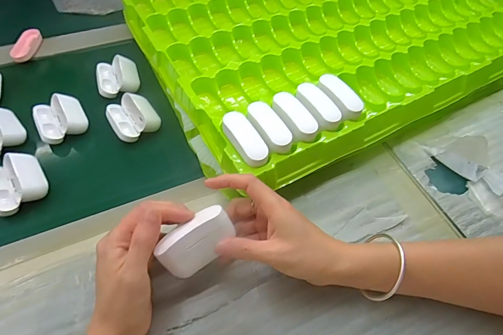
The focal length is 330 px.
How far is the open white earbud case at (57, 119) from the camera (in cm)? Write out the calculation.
Endpoints: (36, 127), (82, 107)
Real size ≈ 6.3 cm
Apparent size = √((82 − 36)² + (127 − 107)²) = 50 px
Depth = focal length × real size / apparent size = 330 × 6.3 / 50 = 41.6 cm
